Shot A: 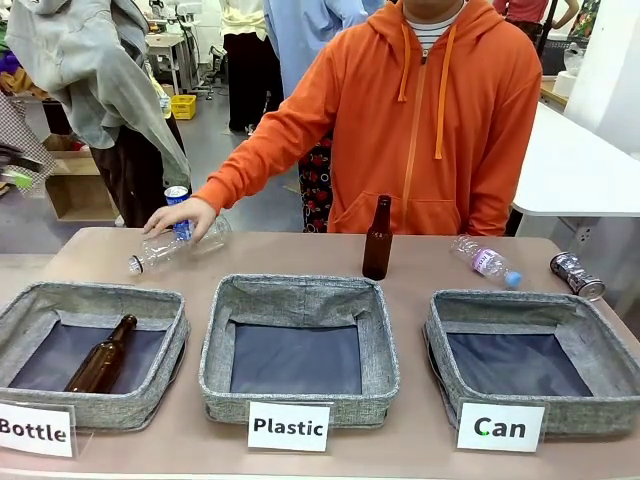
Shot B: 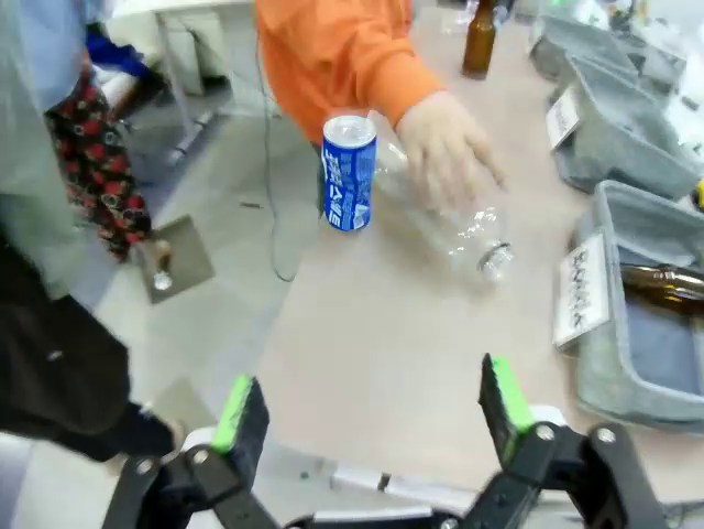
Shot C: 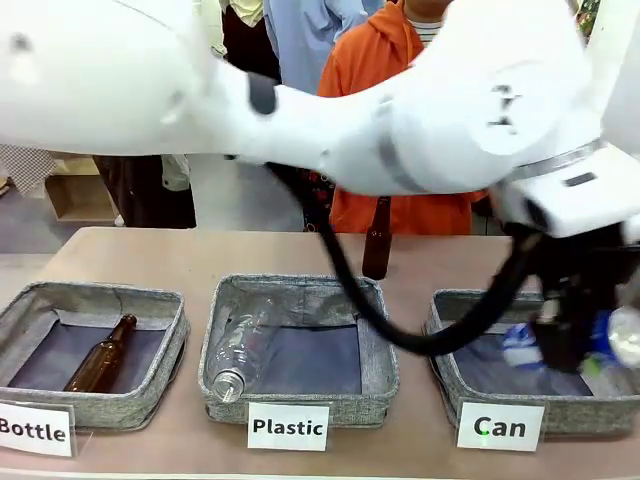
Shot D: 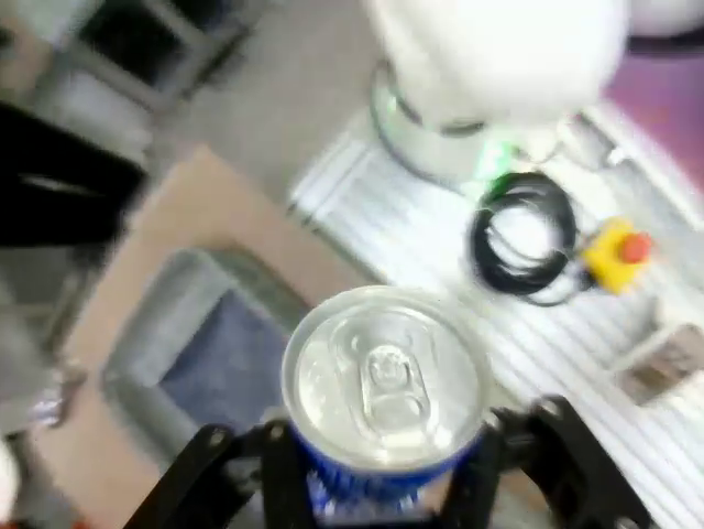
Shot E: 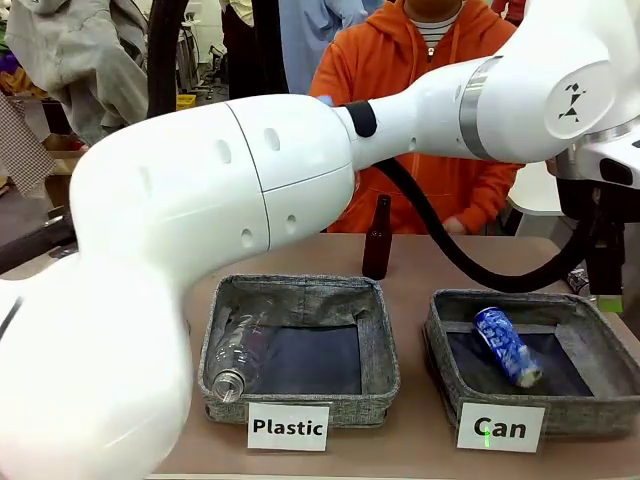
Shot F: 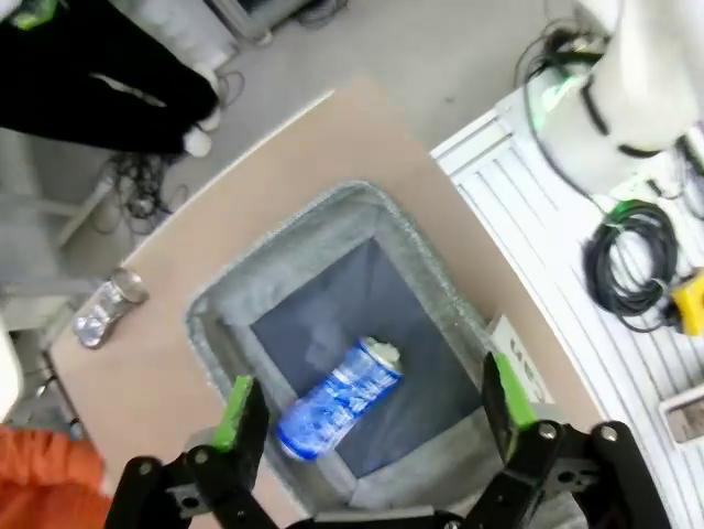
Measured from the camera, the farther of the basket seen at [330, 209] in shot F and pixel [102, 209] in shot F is pixel [102, 209] in shot F.
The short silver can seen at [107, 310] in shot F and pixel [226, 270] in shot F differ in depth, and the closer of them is pixel [226, 270] in shot F.
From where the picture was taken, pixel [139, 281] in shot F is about 44cm away.
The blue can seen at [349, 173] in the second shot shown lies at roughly 38cm from the camera.
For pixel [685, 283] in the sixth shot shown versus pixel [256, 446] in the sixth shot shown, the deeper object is pixel [685, 283] in the sixth shot shown.
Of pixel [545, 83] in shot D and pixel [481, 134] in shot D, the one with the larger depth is pixel [481, 134] in shot D.
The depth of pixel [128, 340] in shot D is 38cm.
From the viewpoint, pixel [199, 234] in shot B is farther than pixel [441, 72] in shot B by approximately 92cm.
